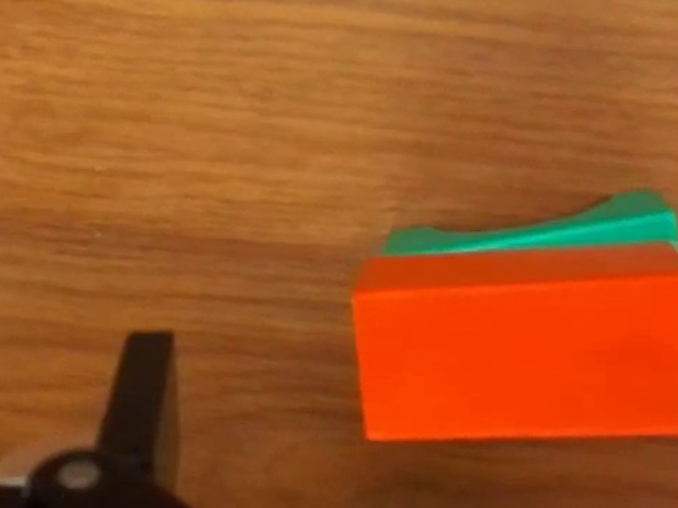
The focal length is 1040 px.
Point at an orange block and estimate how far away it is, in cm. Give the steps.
Position in the image: (532, 362)
Edges: (525, 251), (531, 437)
Size in the image = √((531 − 525)² + (437 − 251)²) = 186 px
Real size ≈ 3.6 cm
Distance from the camera = focal length × real size / size in the image = 1040 × 3.6 / 186 = 20.1 cm
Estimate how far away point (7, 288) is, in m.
0.284
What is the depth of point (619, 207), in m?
0.236
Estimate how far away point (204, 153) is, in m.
0.264
